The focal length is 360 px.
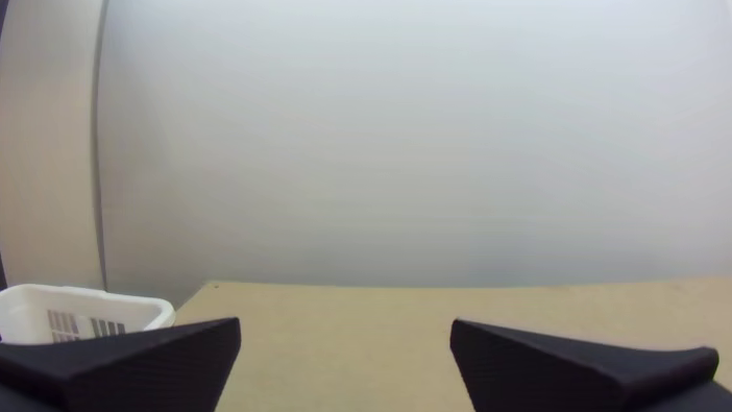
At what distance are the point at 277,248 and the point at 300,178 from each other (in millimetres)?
145

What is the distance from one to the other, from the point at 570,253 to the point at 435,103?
0.43 meters

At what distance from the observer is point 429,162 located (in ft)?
2.16

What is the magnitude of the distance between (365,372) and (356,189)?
41.3 centimetres

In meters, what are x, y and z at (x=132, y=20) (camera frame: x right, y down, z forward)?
(-0.499, -0.425, 0.592)

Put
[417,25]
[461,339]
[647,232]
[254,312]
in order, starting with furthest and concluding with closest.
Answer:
[647,232]
[417,25]
[254,312]
[461,339]

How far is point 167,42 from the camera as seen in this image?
607 mm

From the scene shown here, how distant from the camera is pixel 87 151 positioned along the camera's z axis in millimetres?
650

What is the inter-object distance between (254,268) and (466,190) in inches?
17.48

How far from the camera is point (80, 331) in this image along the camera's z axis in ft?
1.39

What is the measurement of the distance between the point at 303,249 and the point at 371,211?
151mm

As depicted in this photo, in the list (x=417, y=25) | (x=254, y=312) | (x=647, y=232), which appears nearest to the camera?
(x=254, y=312)

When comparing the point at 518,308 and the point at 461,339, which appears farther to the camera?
the point at 518,308

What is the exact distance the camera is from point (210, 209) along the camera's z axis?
2.204 ft

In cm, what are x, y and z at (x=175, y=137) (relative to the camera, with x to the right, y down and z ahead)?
(-38.0, -14.6, 64.6)

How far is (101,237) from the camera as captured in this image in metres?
0.69

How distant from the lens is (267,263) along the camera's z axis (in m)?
0.69

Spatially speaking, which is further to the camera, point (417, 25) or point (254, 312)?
point (417, 25)

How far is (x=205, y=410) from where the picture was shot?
0.07 metres

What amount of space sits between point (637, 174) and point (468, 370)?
841 millimetres

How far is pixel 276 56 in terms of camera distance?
61.9cm

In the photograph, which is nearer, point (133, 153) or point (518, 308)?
point (518, 308)

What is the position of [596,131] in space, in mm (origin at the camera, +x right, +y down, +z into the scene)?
(495, -168, 646)
